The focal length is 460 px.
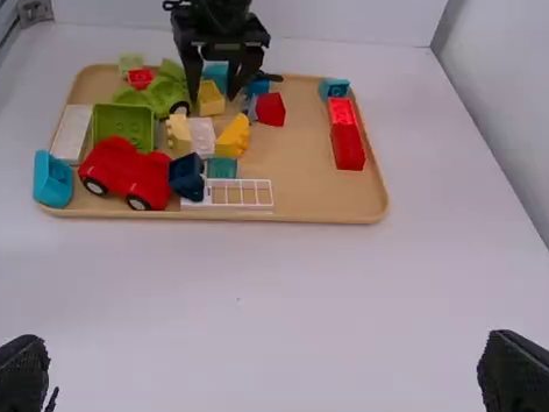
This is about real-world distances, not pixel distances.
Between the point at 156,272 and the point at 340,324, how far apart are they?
0.577 feet

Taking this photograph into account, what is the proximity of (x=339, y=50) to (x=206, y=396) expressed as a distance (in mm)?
579

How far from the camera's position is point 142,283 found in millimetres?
418

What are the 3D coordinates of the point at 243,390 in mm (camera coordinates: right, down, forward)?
(-25, 148, 369)

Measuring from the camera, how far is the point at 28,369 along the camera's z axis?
0.288 ft

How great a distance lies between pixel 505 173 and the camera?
62.5 cm

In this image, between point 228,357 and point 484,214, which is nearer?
point 228,357

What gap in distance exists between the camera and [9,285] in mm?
398

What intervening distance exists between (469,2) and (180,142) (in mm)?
526

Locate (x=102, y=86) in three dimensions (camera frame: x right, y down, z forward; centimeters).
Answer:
(-22.9, -15.9, 59.8)

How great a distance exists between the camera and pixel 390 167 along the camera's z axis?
1.871ft

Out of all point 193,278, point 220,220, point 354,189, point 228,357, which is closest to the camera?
point 228,357

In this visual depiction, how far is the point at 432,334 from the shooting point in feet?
1.392

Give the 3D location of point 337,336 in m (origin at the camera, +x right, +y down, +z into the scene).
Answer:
(0.056, 0.116, 0.410)

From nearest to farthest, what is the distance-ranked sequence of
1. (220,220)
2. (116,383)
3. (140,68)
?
(116,383), (220,220), (140,68)

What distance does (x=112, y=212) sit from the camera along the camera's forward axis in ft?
1.485

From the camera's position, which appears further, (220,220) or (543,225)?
(543,225)

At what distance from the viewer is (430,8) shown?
2.406 ft

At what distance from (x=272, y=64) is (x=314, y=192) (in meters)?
0.269

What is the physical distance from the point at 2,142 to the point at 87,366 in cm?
29.6

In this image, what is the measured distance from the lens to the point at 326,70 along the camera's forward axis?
0.700 meters

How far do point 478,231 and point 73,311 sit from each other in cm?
42.7

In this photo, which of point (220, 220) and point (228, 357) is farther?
point (220, 220)
